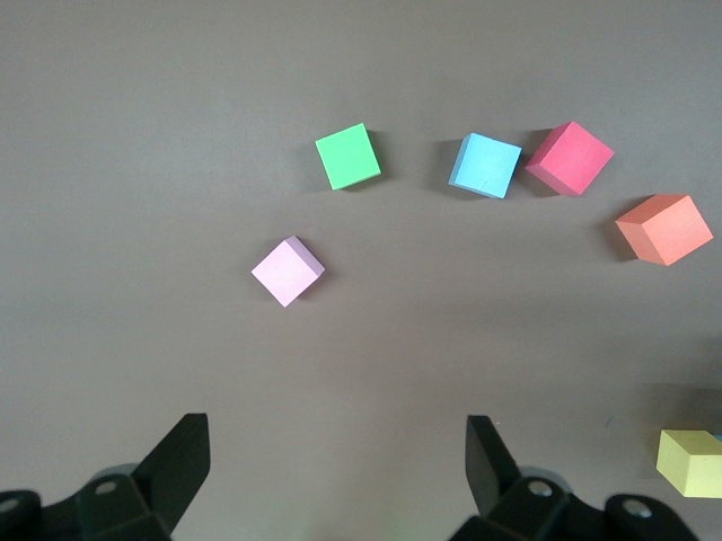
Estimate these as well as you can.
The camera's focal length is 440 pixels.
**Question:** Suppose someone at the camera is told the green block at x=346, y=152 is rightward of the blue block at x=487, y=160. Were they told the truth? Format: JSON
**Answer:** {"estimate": "no"}

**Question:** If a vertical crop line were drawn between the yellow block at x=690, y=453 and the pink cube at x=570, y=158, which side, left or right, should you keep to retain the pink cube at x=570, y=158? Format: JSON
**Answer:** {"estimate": "left"}

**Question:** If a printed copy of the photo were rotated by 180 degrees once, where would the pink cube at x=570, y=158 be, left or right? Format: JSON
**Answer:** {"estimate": "left"}

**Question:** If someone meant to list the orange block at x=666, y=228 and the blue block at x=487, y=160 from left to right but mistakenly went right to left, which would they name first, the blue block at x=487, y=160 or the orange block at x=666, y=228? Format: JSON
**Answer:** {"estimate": "the orange block"}

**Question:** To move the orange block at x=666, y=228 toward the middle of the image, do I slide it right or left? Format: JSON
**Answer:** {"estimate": "left"}

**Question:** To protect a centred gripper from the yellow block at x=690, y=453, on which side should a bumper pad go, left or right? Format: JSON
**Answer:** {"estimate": "right"}

